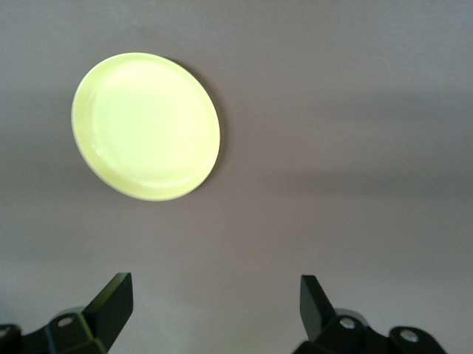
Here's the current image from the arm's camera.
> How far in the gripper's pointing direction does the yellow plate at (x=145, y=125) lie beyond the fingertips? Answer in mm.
approx. 216 mm
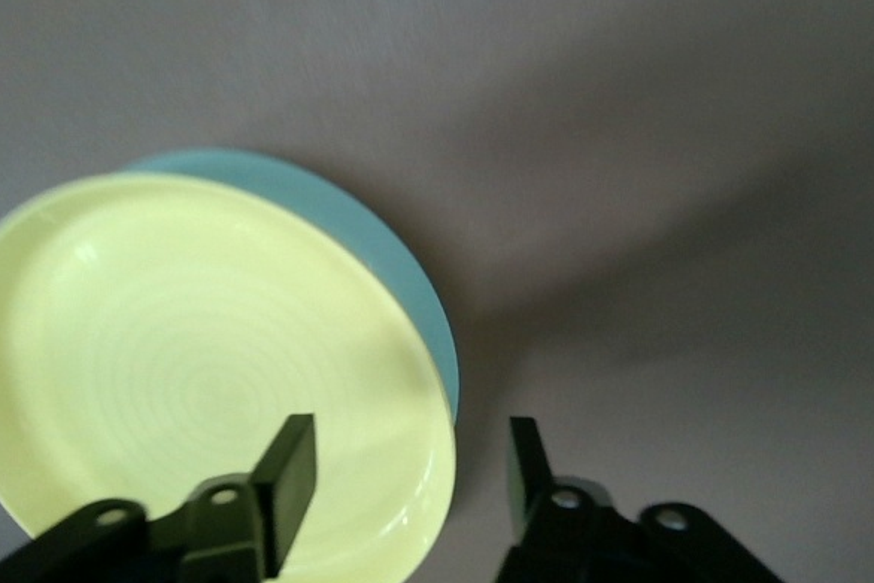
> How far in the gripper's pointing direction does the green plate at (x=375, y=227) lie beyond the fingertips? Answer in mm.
approx. 58 mm
